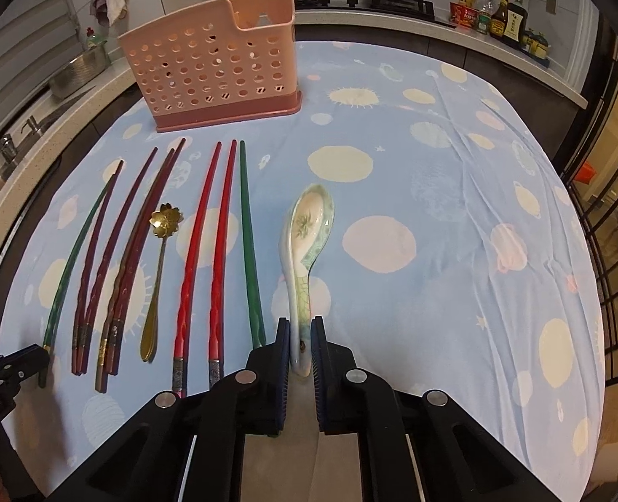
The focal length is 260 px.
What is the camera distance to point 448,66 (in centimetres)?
33.2

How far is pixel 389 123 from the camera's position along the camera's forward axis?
0.794 feet

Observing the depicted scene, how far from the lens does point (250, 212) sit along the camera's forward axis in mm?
184

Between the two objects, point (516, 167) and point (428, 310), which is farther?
point (516, 167)

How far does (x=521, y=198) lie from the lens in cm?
18.8

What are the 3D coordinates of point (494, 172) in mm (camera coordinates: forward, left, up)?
(204, -185, 80)

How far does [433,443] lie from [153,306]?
17.1 cm

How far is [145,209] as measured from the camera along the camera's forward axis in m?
0.193

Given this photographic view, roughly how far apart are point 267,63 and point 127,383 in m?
0.292

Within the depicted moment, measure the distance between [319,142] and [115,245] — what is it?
20.3cm

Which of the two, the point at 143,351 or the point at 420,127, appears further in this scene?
the point at 420,127

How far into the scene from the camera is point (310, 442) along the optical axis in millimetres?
108

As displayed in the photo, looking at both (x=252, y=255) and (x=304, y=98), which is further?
(x=304, y=98)

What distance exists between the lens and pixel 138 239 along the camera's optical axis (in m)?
0.177

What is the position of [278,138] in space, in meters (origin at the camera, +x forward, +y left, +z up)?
(0.232, 0.028, 0.108)

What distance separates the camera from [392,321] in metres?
0.140

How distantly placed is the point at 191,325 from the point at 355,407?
4.61 inches
